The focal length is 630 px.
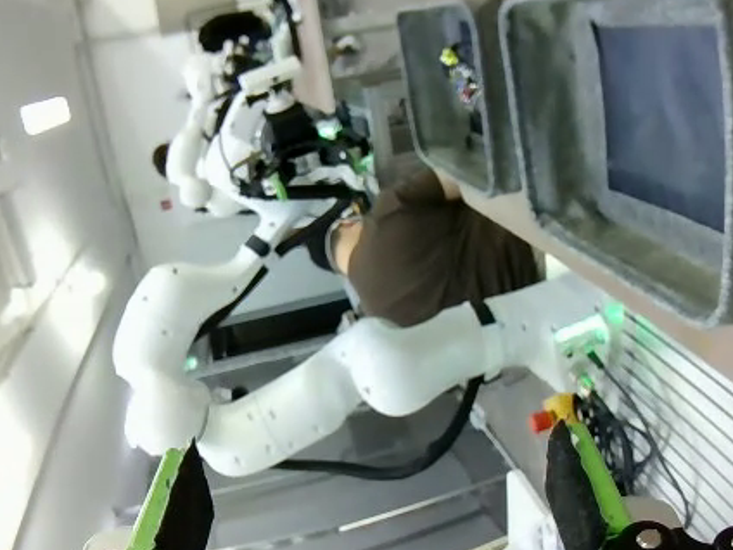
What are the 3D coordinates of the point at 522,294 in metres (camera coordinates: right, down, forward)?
(0.239, 0.030, 0.946)

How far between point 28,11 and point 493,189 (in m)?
4.587

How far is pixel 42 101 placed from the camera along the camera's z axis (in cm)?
397.4

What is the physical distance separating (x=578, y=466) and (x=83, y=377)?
4.023 m

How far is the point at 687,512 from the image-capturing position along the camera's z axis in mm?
771

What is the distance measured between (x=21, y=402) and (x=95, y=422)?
39.28 inches

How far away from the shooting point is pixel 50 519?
2.611m

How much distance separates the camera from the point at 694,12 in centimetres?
38.7

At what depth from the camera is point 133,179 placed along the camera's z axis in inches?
219.88

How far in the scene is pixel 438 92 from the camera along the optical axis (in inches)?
35.49

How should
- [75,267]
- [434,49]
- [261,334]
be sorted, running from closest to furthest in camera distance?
[434,49] < [75,267] < [261,334]

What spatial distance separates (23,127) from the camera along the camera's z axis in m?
3.535

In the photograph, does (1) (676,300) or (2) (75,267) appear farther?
(2) (75,267)

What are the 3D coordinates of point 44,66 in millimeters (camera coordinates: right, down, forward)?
(-2400, -1566, 4124)

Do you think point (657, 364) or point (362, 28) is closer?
point (657, 364)

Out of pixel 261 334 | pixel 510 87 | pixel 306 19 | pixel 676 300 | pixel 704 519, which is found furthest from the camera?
pixel 261 334

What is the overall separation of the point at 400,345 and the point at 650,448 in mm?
404

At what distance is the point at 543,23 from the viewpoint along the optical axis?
54.2 cm

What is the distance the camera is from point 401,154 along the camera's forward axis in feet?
7.415

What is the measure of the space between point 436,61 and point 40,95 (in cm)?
403.8

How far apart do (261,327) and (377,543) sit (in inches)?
95.81

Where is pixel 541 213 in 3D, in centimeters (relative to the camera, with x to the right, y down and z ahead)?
(17.1, -6.0, 59.9)
